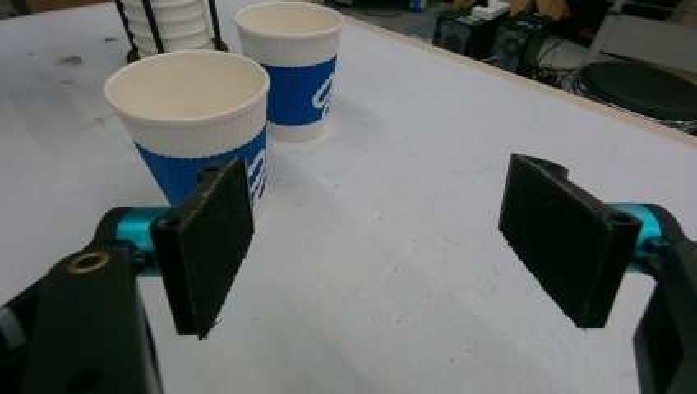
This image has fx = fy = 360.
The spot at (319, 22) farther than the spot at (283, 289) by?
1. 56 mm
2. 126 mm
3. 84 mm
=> 3
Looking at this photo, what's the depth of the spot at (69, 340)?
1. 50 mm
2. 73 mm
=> 1
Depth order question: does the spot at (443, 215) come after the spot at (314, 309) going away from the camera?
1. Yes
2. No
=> 1
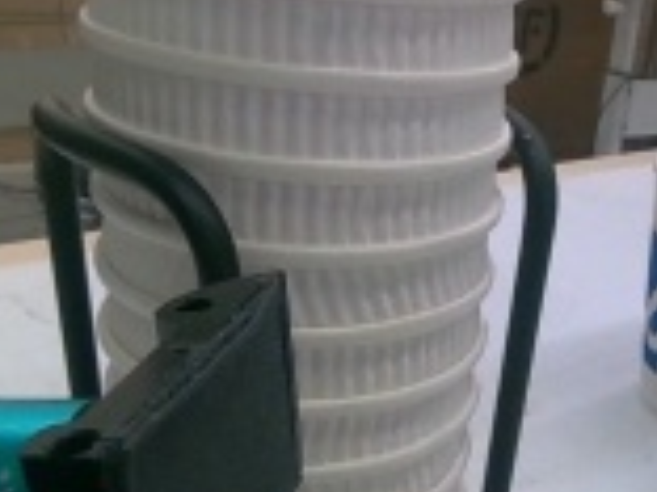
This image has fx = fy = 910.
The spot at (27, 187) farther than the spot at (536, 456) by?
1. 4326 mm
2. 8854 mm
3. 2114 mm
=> 3
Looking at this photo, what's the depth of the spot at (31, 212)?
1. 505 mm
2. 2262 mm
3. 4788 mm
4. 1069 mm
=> 2
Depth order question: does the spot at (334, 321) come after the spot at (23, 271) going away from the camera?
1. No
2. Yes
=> 1
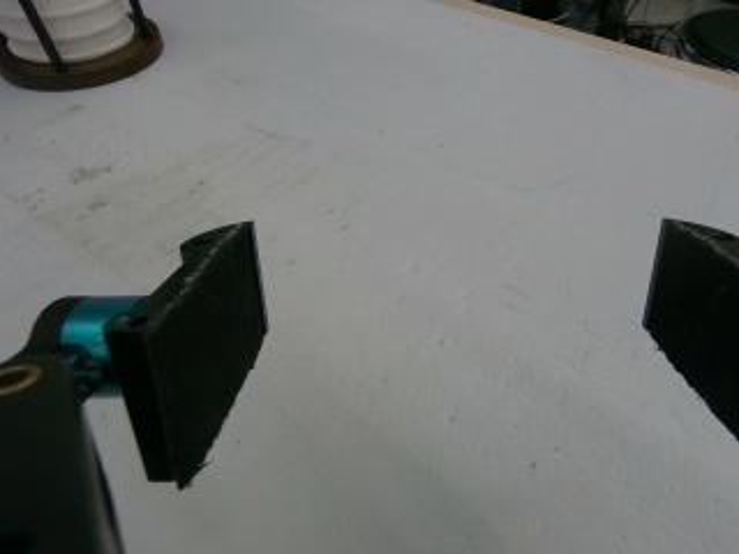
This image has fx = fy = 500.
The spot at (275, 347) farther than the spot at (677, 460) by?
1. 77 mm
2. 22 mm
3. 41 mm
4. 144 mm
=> 3
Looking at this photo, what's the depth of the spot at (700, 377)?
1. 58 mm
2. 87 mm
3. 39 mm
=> 2
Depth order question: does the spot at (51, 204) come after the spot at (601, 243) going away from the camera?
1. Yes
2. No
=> 1
